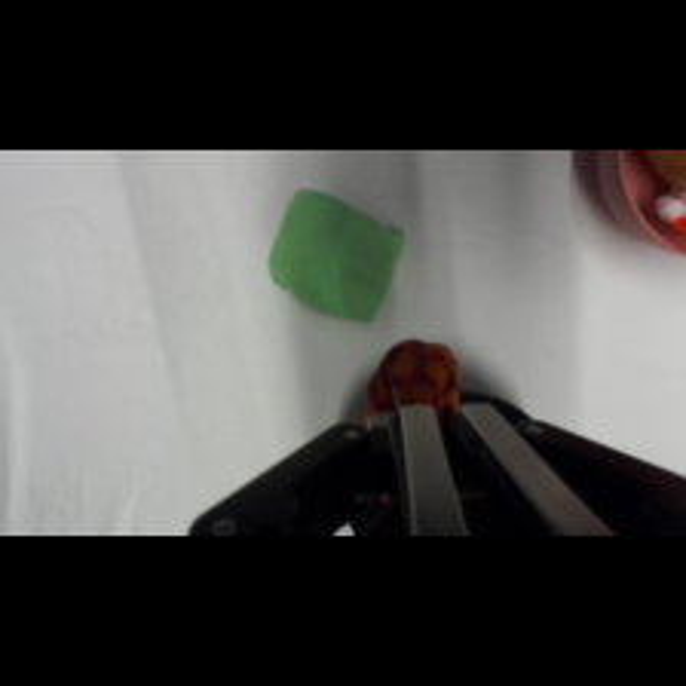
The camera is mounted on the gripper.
Input: How far does pixel column 519, row 255 lie from the point of view of this shot? No need to be exact.
Output: 0.32 m
Input: What depth does the camera see pixel column 133, row 188 at? No need to be exact.
Output: 0.31 m
Input: the depth at pixel column 59, row 384? No need to be exact.
Output: 0.35 m
Input: From this vantage point, how far off is pixel column 669, row 271? No need to be exact.
Output: 0.32 m
Input: Can you tell how far pixel column 56, row 402 is from the camera? No need to be exact.
Output: 0.35 m
Input: Range to pixel column 280, row 344? No need to be exact.
Output: 0.34 m
Input: Pixel column 10, row 424 from pixel column 59, row 384, distance? No need to be exact.
Output: 0.07 m
Input: From this vantage point, how far off is pixel column 10, row 424? No need to be exact.
Output: 0.36 m
